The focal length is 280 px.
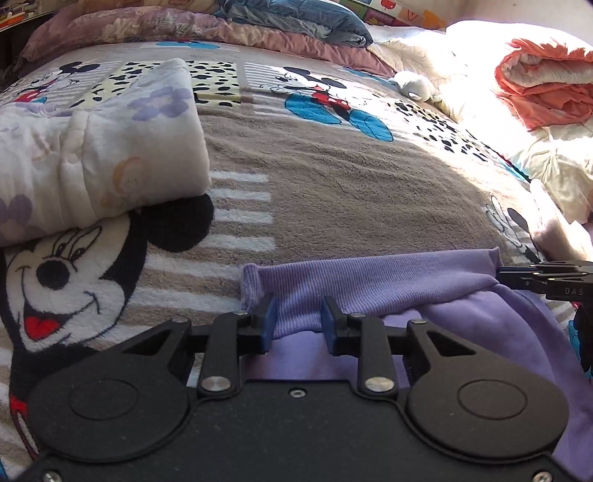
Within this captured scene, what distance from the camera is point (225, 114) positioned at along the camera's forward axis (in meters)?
0.304

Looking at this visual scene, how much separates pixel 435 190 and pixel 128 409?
0.352m

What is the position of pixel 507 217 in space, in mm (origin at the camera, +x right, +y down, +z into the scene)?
(333, -35, 348)

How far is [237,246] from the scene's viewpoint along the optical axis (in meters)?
0.175

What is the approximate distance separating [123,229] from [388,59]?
1.083 metres

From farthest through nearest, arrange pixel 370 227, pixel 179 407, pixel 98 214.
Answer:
pixel 370 227 → pixel 98 214 → pixel 179 407

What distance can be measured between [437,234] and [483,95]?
2.407 ft

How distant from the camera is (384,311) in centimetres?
15.4

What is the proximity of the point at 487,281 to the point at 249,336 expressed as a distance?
0.218 meters

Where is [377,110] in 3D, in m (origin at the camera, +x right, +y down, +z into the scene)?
(0.156, -0.256, 0.491)

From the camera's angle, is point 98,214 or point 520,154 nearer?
point 98,214

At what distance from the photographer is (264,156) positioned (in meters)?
0.254

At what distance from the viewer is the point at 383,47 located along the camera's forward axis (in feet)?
2.817

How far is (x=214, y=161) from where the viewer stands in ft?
0.755

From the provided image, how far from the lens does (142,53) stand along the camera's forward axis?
499 mm

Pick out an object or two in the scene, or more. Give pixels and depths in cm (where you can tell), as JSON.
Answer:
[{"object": "orange quilt", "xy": [545, 81]}, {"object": "lilac sweatshirt", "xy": [478, 326], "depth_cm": 15.7}]

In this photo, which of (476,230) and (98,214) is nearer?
(98,214)

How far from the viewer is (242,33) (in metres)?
0.691
